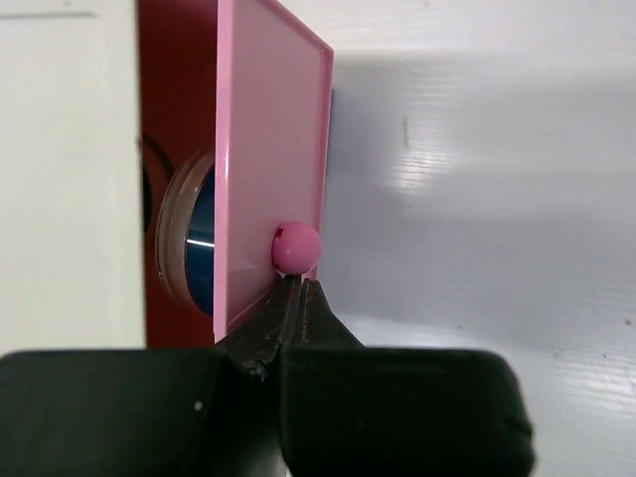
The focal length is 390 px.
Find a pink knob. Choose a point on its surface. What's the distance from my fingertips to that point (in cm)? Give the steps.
Where the fingertips would meet: pixel (302, 285), depth: about 14.9 cm
Pink knob: pixel (296, 248), depth: about 13.4 cm
Ahead = object depth - fingertip depth = 13.4 - 14.9 = -1.5 cm
Right of the fingertips: about -0.1 cm
Down from the fingertips: about -1.4 cm
Distance = sqrt(ahead^2 + right^2 + down^2) = sqrt((-1.5)^2 + (-0.1)^2 + (-1.4)^2) = 2.1 cm
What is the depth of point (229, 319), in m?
0.115
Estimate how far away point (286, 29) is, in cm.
12.6
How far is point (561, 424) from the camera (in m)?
0.234
